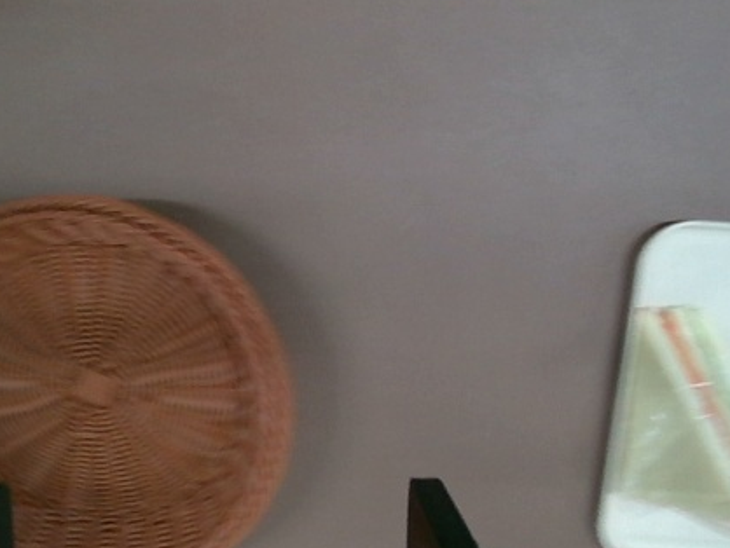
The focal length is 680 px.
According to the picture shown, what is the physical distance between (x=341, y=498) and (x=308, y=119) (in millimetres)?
291

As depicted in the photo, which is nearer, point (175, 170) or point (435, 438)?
point (175, 170)

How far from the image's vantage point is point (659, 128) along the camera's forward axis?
0.486 meters

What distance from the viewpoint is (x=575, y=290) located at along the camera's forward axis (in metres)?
0.506

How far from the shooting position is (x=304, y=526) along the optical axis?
53.5 cm

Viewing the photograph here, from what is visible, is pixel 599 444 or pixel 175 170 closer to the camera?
pixel 175 170

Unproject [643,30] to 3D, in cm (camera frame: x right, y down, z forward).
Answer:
(18.7, -16.5, 47.2)

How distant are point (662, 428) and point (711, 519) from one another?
84 mm

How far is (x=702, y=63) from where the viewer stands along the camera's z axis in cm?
47.8

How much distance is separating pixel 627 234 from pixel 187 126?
0.323 meters

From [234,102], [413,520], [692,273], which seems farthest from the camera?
[692,273]

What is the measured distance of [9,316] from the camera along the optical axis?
481 millimetres

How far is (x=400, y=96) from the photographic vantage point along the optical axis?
1.558 ft

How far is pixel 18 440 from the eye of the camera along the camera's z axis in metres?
0.499

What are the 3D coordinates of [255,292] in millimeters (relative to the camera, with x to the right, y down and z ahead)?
(-82, 13, 497)

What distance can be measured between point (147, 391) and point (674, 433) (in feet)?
1.290

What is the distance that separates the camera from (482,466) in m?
0.530

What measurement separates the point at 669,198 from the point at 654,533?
256 millimetres

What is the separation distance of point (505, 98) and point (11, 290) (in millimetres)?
381

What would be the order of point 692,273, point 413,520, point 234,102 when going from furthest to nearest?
1. point 692,273
2. point 234,102
3. point 413,520

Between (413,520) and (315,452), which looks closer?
(413,520)

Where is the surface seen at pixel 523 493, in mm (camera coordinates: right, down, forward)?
(120, 168, 535)

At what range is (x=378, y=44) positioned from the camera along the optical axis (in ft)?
1.535
